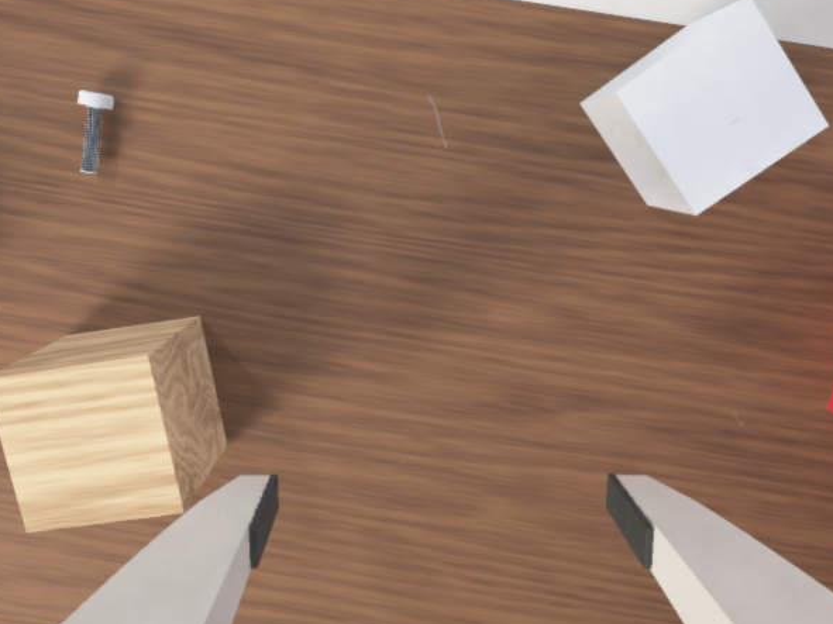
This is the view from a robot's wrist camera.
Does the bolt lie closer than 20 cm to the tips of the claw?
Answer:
Yes
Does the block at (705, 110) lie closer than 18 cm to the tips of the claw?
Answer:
Yes
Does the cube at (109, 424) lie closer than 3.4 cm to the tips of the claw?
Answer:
No
